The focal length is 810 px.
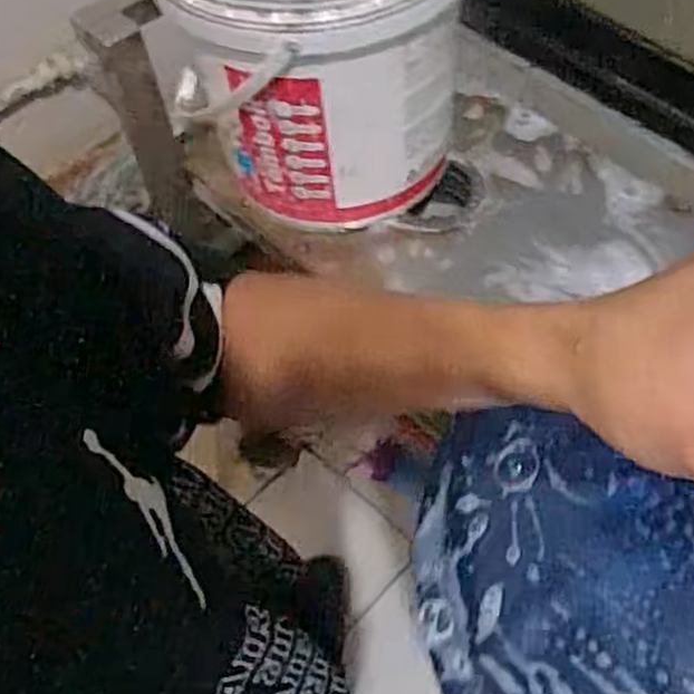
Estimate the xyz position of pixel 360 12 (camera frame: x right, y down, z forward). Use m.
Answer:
(0.013, -0.282, 0.670)

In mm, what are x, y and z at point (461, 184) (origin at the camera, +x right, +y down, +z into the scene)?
(142, -201, 982)

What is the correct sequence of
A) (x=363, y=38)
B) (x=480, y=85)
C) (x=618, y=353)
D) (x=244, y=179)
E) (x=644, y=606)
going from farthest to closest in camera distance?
(x=480, y=85) > (x=244, y=179) > (x=363, y=38) > (x=644, y=606) > (x=618, y=353)

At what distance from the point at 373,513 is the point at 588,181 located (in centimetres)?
78.8

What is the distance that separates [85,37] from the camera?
33.25 inches

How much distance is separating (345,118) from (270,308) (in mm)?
451

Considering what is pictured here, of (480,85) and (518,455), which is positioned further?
(480,85)

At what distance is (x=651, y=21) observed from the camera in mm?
911

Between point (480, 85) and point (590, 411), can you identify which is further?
point (480, 85)

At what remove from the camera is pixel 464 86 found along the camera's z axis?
104.4 centimetres

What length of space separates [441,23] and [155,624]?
57.9cm

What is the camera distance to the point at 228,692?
15.03 inches

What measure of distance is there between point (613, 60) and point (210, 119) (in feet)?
1.65

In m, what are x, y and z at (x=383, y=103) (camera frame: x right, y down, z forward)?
(0.036, -0.238, 0.778)

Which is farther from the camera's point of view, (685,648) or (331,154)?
(331,154)

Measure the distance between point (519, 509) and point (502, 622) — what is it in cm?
4.0

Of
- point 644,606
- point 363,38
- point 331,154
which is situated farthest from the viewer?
point 331,154

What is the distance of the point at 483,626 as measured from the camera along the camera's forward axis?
0.30 meters

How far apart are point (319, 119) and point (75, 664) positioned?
21.29 inches

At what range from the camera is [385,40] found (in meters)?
0.70

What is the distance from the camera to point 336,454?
1579 mm

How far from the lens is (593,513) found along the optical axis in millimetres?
291

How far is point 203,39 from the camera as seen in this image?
0.72m
